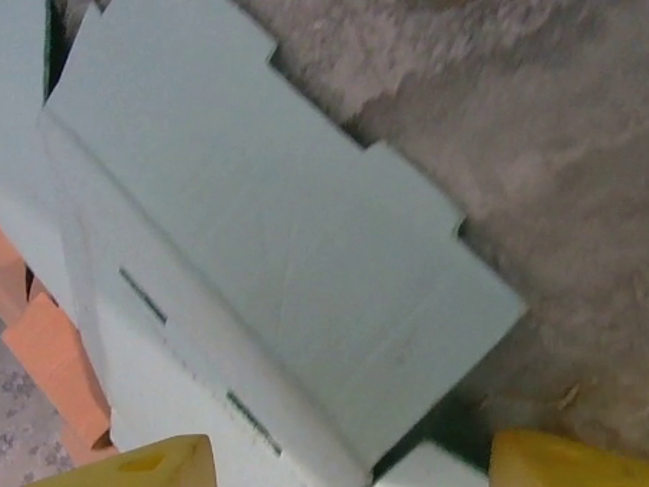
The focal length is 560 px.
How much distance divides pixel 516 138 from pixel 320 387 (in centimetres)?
6.1

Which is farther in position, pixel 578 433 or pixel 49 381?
pixel 49 381

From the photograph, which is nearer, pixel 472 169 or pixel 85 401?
pixel 472 169

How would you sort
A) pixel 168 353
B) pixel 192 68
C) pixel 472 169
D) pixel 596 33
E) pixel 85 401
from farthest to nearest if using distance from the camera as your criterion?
pixel 85 401 > pixel 168 353 > pixel 192 68 > pixel 472 169 > pixel 596 33

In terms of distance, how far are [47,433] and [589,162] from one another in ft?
2.648

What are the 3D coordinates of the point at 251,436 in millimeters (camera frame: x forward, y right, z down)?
(139, -18, 48)

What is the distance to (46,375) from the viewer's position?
0.356 metres

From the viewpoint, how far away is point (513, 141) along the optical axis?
0.073 m

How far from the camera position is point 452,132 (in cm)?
7.9

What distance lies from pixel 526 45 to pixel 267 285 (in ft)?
0.215

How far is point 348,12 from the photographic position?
0.084 metres

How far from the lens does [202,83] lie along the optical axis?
0.363 ft

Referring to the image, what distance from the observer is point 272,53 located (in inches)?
4.03

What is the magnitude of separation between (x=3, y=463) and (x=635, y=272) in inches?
31.81

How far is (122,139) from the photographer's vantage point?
5.17 inches

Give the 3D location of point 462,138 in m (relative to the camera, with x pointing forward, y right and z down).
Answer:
(0.079, 0.019, -0.015)

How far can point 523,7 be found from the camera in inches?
2.52

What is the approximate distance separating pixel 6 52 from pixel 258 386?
14.7cm

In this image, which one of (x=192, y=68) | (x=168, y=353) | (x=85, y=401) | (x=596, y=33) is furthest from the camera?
(x=85, y=401)

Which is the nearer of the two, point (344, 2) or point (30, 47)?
point (344, 2)

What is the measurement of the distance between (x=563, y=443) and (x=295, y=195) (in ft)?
0.195

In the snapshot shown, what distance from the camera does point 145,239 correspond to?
0.132m

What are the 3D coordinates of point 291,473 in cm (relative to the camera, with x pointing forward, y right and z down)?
(13.3, -0.8, 5.5)
